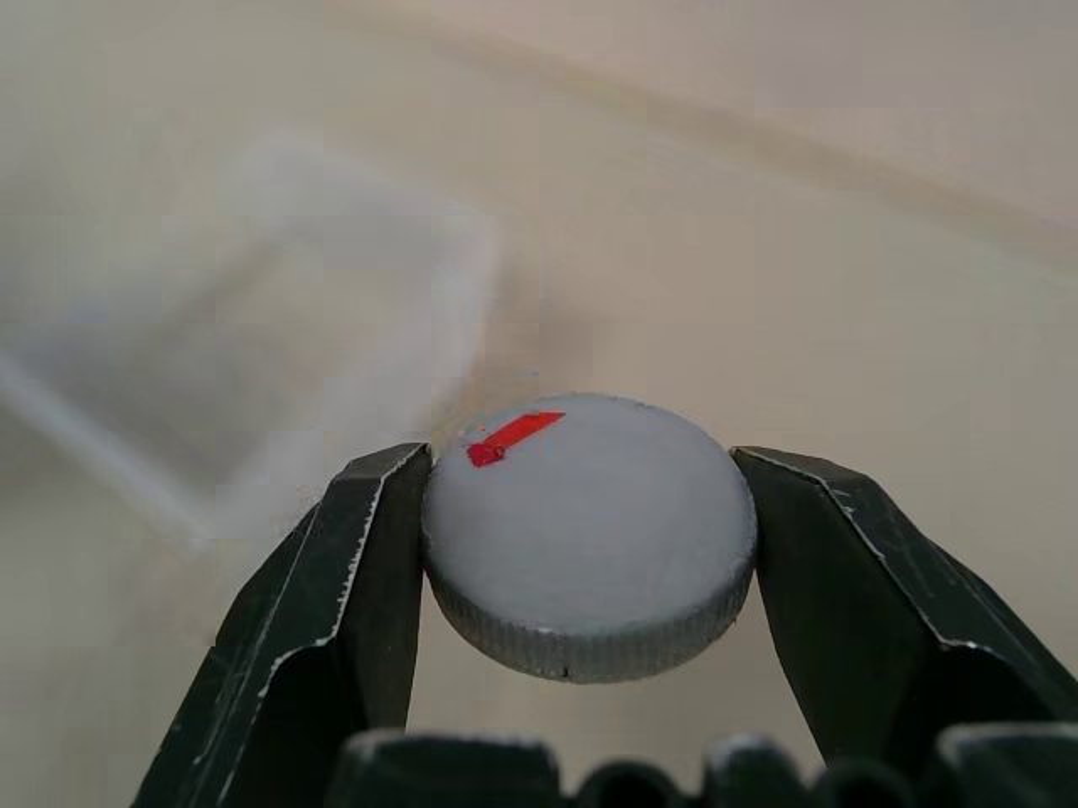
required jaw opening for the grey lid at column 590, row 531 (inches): 1.7
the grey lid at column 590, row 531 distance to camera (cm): 8.5
